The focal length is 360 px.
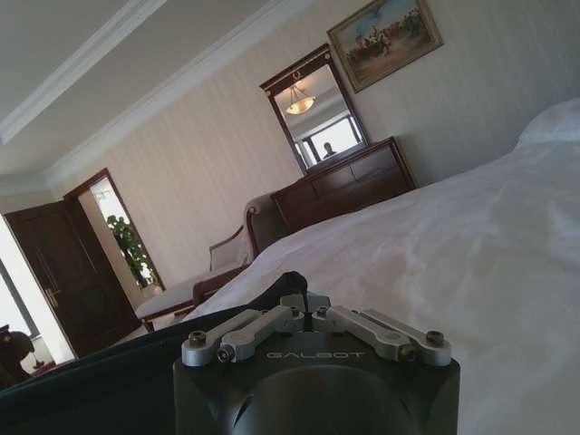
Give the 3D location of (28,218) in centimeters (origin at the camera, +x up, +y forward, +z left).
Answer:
(1.5, 429.6, 314.2)

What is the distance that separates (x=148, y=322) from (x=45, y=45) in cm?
268.1

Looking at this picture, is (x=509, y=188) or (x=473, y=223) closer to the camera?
(x=473, y=223)

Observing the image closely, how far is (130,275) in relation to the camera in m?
5.134

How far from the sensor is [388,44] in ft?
9.904

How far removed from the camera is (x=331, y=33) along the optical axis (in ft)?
10.365

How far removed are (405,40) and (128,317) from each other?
467.9 cm

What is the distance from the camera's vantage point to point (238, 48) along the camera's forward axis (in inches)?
138.07

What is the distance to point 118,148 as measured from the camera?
4.302 m

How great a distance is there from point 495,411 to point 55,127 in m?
4.373

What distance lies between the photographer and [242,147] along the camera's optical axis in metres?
3.725

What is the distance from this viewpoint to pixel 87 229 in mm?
4813

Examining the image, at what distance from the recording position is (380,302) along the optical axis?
0.477m

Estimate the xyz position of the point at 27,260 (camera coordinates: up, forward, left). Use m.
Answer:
(-0.476, 4.134, 3.033)

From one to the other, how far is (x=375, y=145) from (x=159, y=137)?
2.534m

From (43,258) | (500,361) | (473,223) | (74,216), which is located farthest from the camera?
(74,216)

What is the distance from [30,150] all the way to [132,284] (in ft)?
7.133

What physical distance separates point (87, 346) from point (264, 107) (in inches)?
140.67

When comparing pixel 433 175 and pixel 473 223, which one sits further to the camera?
pixel 433 175

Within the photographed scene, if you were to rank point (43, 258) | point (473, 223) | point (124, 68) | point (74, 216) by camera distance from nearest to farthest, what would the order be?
point (473, 223) < point (124, 68) < point (43, 258) < point (74, 216)

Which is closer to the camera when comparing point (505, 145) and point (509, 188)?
point (509, 188)

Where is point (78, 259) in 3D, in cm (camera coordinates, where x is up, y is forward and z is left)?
(-51.7, 459.5, 270.3)

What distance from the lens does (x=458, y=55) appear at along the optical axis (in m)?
2.864
